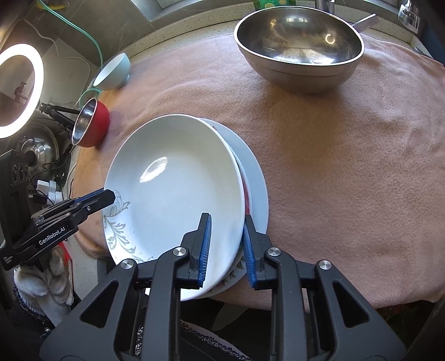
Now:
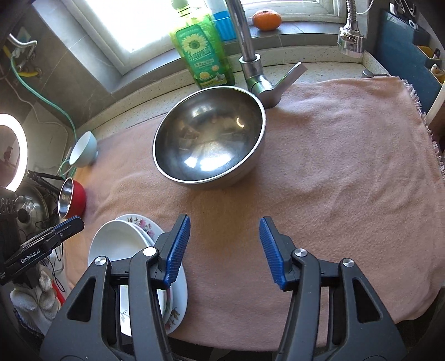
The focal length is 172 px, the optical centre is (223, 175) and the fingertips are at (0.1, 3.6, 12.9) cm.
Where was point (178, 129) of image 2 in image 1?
[265, 28]
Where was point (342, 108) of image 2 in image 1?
[402, 67]
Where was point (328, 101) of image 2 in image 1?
[390, 57]
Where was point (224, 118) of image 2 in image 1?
[312, 35]
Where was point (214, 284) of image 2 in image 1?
[296, 213]
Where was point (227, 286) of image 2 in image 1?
[313, 216]
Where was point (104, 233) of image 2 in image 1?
[134, 141]
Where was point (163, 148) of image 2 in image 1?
[246, 40]
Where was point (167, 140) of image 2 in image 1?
[251, 34]
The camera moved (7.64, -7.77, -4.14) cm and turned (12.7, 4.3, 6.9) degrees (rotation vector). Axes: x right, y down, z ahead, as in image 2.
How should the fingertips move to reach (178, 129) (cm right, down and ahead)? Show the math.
In image 1: (265, 28)
Lens distortion: too large to triangulate
Depth ≈ 23.4 cm
Right of the camera ≈ -6.4 cm
Down from the camera ≈ -6.6 cm
Offset = (right, down, depth) - fingertips = (-6.4, -6.6, 23.4) - (0.1, 3.6, 12.9) = (-6.5, -10.2, 10.5) cm
Between the fingers? no
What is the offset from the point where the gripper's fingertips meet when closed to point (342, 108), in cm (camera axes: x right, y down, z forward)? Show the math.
In image 1: (402, 67)
Lens distortion: too large to triangulate
Depth ≈ 22.0 cm
Right of the camera ≈ 19.9 cm
Down from the camera ≈ -11.2 cm
Offset = (right, down, depth) - fingertips = (19.9, -11.2, 22.0) - (0.1, 3.6, 12.9) = (19.8, -14.8, 9.1) cm
Between the fingers? no
